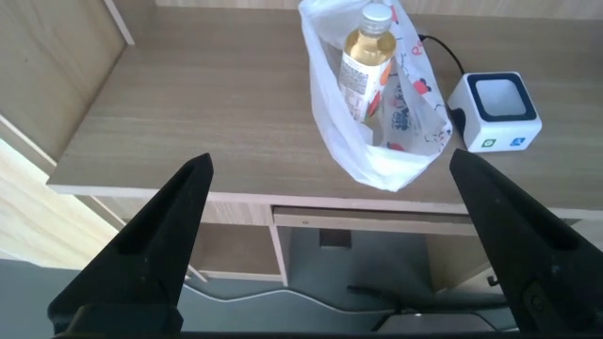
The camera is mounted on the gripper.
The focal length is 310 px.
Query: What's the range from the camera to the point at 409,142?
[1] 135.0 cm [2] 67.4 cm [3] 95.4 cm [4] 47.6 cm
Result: 4
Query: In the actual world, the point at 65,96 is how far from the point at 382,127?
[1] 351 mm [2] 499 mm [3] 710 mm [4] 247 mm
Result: 2
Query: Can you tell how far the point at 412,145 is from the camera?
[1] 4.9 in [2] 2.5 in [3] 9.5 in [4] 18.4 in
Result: 4
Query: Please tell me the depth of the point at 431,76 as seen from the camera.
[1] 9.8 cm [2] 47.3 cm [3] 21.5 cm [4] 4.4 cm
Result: 2
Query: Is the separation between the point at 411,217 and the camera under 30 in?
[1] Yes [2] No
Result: 1
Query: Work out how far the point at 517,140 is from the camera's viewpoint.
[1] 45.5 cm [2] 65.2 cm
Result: 1
